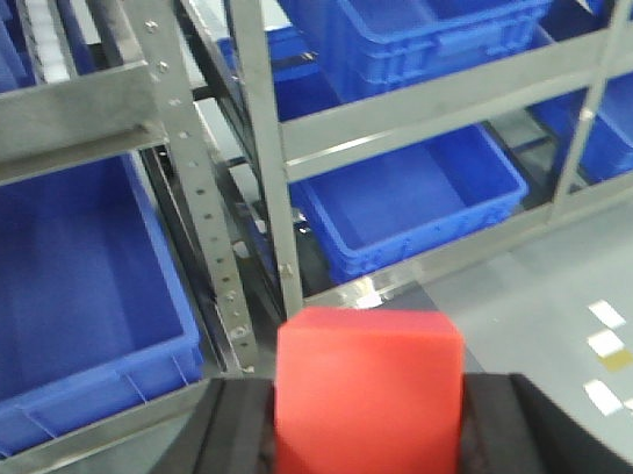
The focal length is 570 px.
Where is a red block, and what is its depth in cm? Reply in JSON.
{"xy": [369, 382], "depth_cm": 10.4}
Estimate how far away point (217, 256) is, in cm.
86.1
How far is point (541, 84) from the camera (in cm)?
98.8
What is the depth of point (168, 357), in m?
0.869
